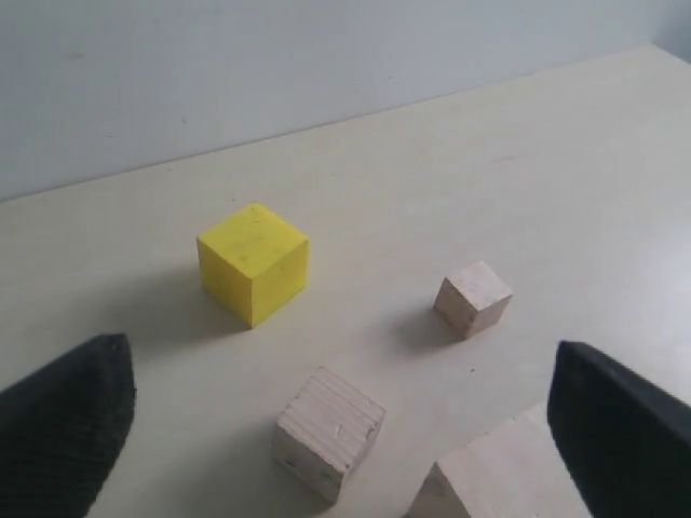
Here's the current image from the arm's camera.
how far left right up down to get on the bare wood cube at (510, 474)

8.4 centimetres right / 14.0 centimetres down.

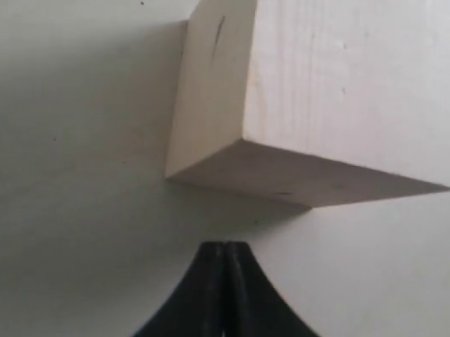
how far left right up down to get on the wood cube at (319, 100)

2.6 centimetres right / 4.6 centimetres up.

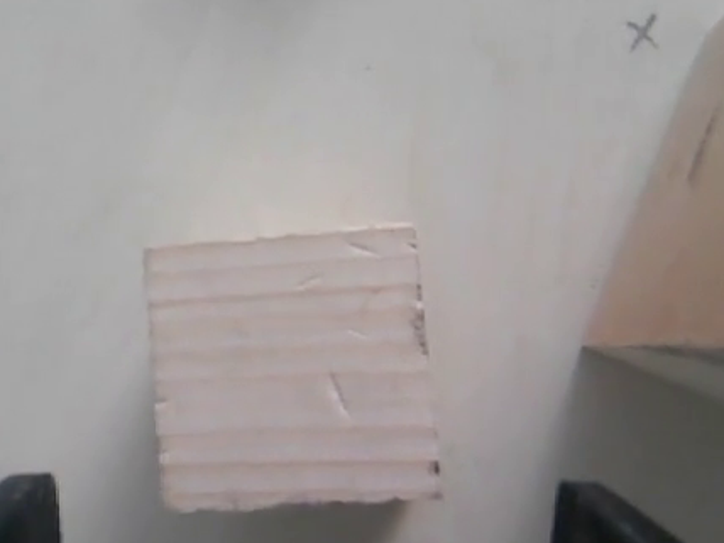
how far left right up down to get on the smallest wood cube at (291, 345)

0.4 centimetres left / 1.6 centimetres up.

